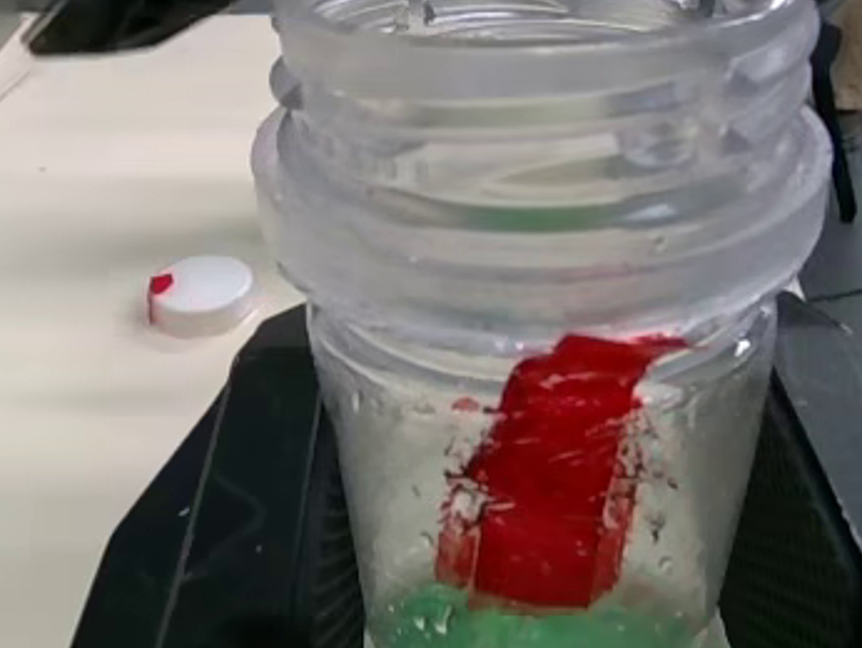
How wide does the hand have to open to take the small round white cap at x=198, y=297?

3.7 centimetres.

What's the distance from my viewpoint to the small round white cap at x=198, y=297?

34.4 centimetres.

